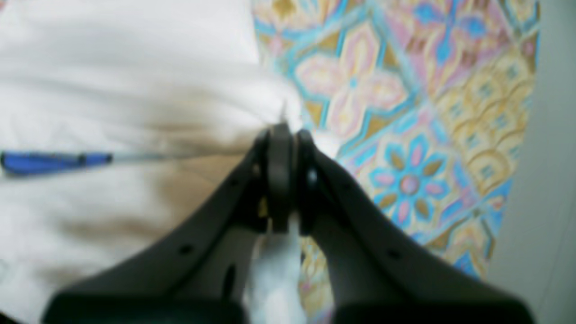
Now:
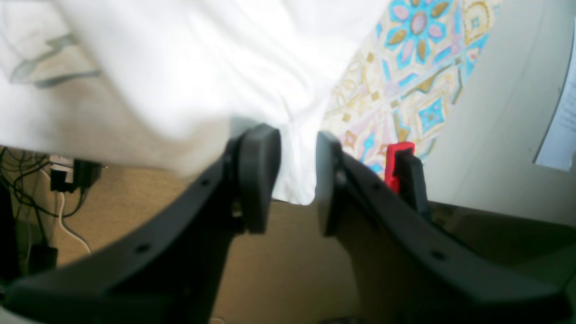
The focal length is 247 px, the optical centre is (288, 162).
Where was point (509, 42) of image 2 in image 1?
[547, 179]
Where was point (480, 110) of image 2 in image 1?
[533, 260]
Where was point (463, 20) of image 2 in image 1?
[469, 171]
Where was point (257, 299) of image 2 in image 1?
out of view
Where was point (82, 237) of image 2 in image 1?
out of view
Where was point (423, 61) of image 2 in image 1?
[427, 220]
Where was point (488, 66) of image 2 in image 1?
[526, 210]
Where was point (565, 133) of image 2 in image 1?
out of view
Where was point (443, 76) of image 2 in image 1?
[461, 231]
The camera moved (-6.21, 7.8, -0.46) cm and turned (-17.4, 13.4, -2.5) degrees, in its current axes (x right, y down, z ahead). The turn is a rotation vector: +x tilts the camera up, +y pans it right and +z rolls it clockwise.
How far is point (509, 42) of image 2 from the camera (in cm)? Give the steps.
In image 1: (547, 179)
Lens distortion: small
With the camera's turn undone = (547, 179) rotated by (17.4, -13.4, 2.5) degrees = (452, 115)
Shift in y = 115 - 42 = 73 px
Pixels from centre = 115 - 162 = -47 px
Depth = (focal length · move down - pixels from centre · move ahead) / shift = (247 · 7.8 - (-47) · (-0.46)) / 73 = (1926.6 - 21.62) / 73 = 1904.98 / 73 = 26.1 cm
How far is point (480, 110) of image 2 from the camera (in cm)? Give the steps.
In image 1: (533, 260)
Lens distortion: small
With the camera's turn undone = (533, 260) rotated by (17.4, -13.4, 2.5) degrees = (426, 178)
Shift in y = 178 - 110 = 68 px
Pixels from centre = 178 - 162 = 16 px
Depth = (focal length · move down - pixels from centre · move ahead) / shift = (247 · 7.8 - 16 · (-0.46)) / 68 = (1926.6 - (-7.36)) / 68 = 1933.96 / 68 = 28.4 cm
